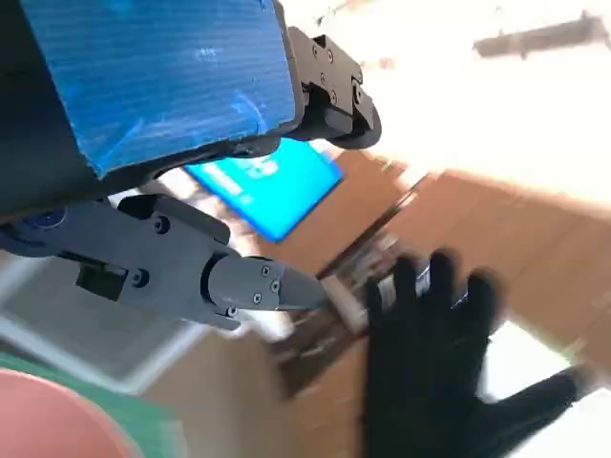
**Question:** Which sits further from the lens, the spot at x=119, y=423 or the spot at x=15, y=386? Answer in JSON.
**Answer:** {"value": "spot at x=119, y=423"}

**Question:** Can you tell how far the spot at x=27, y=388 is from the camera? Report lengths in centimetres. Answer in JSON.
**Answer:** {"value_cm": 26.7}

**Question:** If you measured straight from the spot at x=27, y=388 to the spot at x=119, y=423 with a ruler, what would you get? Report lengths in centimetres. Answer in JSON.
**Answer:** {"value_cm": 21.2}

